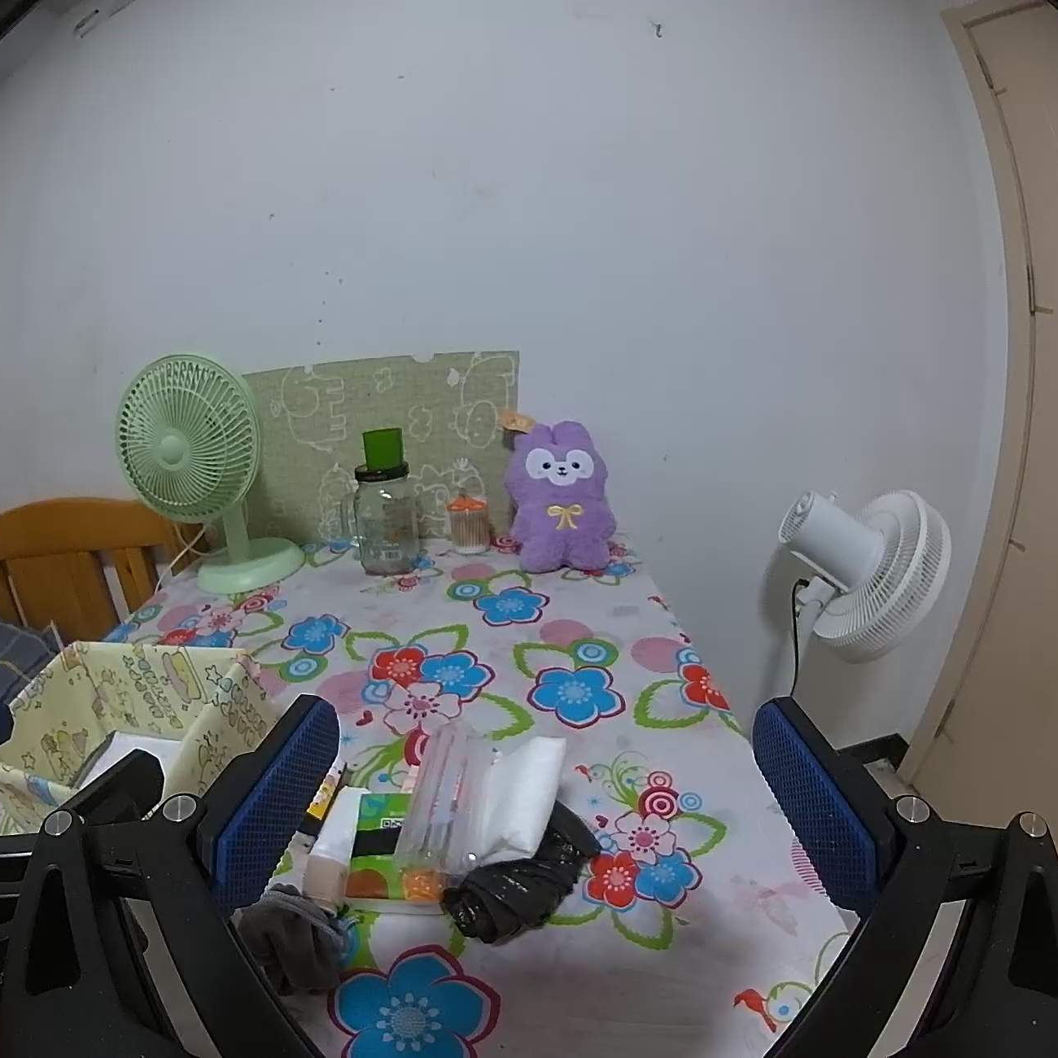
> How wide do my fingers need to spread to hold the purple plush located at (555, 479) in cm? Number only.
11.9
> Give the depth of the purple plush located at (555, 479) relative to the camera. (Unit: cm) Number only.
64.8
